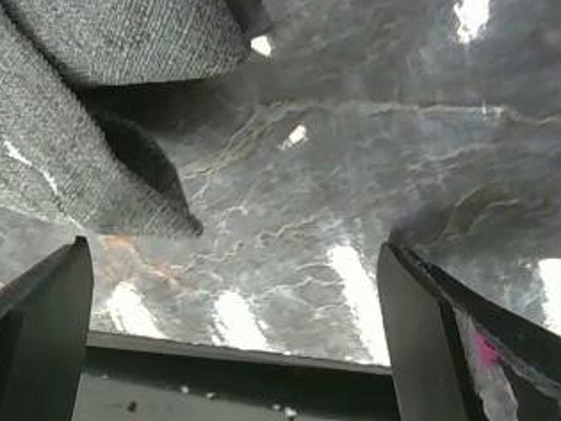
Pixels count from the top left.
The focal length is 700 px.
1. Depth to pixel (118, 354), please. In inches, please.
It's 10.0 inches away.
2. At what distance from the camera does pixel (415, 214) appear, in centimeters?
Roughly 14.4 centimeters.
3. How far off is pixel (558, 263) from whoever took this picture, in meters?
Roughly 0.135 meters from the viewpoint.
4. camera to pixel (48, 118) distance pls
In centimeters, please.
Its depth is about 14.6 centimeters.
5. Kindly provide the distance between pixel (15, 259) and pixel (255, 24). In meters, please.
Somewhere around 0.153 meters.
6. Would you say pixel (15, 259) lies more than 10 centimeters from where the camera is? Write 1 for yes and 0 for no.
1
